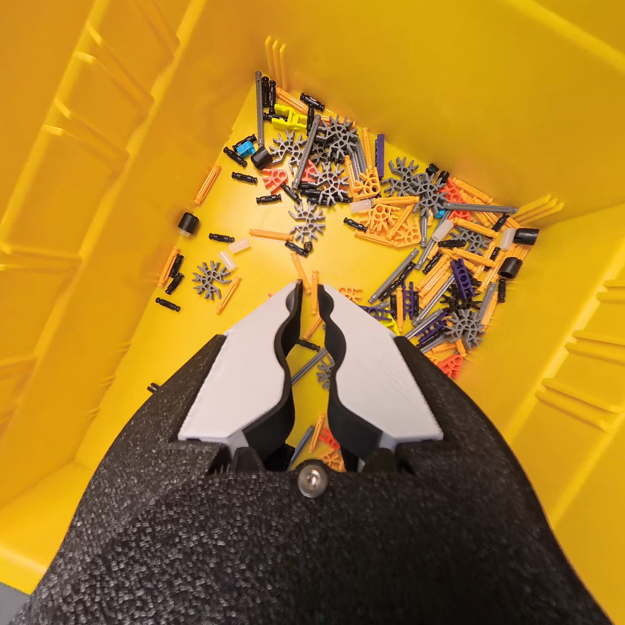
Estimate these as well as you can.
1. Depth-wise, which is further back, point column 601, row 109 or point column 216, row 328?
Point column 216, row 328 is further.
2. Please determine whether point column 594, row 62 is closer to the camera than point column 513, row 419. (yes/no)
yes
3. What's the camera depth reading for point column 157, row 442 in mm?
62 mm from the camera.
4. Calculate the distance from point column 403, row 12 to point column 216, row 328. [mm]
roughly 159 mm
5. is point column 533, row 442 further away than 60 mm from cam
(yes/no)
yes
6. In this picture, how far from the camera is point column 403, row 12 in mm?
90 mm, roughly.
